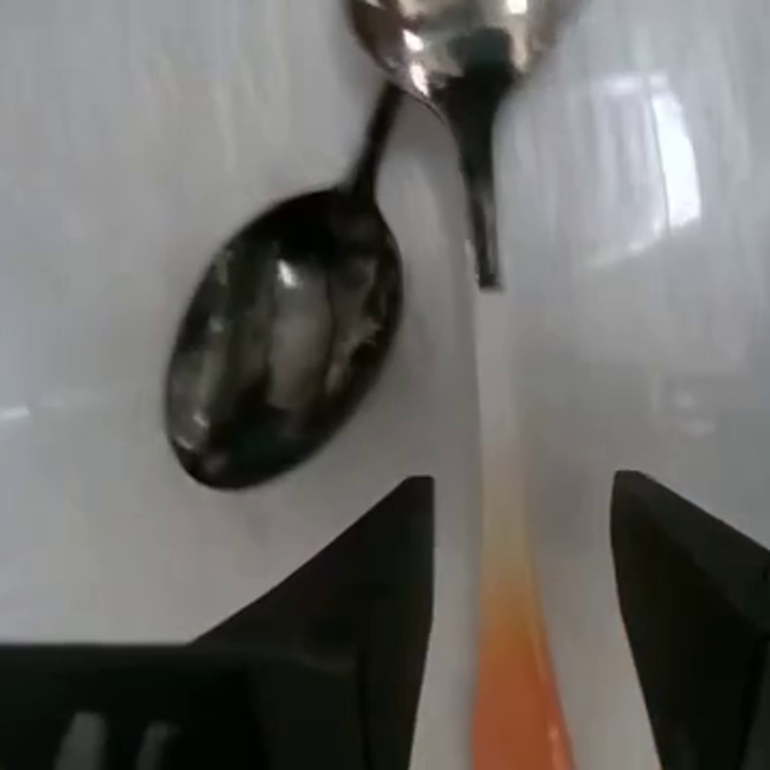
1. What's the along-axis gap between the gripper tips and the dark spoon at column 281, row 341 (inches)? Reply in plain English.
The fingertips would come level with the dark spoon at column 281, row 341 after a forward move of 0.6 in.
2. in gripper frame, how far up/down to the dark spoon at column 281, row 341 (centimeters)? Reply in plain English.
The gripper's vertical error to the dark spoon at column 281, row 341, expressed in its own frame, is 2.3 cm up.
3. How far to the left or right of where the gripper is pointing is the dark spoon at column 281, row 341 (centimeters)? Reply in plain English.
The sideways correction needed to align the end effector with the dark spoon at column 281, row 341 is 3.9 cm to the left.
